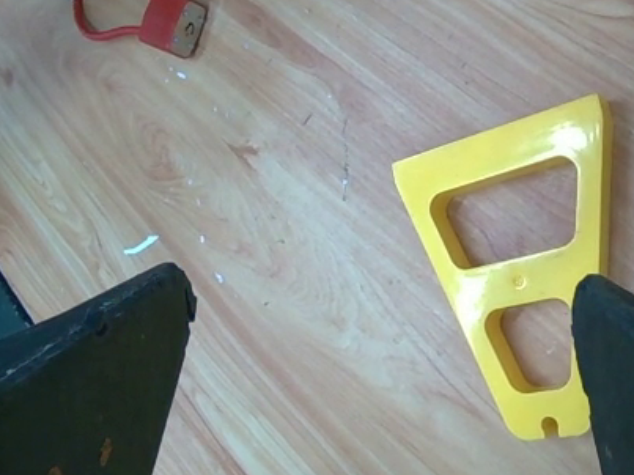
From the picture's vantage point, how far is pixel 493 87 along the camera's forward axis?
0.937 feet

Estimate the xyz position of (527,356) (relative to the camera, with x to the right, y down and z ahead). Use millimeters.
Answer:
(87, 49, 271)

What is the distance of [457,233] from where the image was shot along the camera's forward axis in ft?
0.962

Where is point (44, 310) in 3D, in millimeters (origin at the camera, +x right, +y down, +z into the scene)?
(-185, 49, 495)

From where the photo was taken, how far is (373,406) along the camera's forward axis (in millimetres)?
321

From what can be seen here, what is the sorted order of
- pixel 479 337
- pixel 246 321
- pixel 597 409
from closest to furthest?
pixel 597 409
pixel 479 337
pixel 246 321

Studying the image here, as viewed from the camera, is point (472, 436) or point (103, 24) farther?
point (103, 24)

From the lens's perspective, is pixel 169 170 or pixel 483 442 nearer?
pixel 483 442

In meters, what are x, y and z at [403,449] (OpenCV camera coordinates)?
(0.040, 0.096, 0.310)

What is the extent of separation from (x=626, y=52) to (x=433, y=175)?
9.3 centimetres

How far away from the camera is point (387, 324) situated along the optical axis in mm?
317

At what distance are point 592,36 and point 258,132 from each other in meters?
0.184

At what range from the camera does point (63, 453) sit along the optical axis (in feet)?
0.337

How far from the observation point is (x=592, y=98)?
243mm

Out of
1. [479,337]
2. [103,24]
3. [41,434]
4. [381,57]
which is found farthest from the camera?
[103,24]

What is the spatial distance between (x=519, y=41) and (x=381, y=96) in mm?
73

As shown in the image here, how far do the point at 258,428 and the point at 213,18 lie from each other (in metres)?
0.233

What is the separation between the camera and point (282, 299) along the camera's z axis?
35.8 centimetres

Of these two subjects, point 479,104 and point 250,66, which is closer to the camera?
point 479,104

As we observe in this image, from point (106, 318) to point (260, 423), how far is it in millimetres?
263

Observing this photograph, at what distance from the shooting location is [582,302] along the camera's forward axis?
0.429 feet

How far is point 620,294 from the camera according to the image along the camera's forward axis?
0.378 ft

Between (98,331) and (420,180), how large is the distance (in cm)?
19.9
